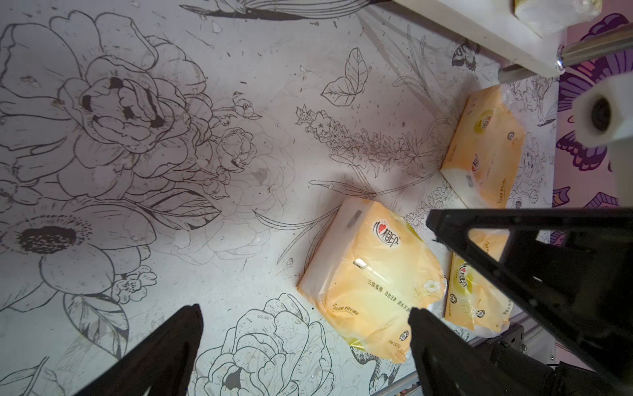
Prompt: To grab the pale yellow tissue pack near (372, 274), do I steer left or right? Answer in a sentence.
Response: Horizontally, the pale yellow tissue pack near (372, 274) is offset from the gripper to the right.

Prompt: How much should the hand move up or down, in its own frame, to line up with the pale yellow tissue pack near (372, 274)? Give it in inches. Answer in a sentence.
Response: In the end effector's frame, the vertical correction needed to align with the pale yellow tissue pack near (372, 274) is 1.7 inches down.

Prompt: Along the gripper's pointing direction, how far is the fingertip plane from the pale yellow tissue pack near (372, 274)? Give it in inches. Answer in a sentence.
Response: The gripper's remaining advance to be level with the pale yellow tissue pack near (372, 274) is 2.6 inches.

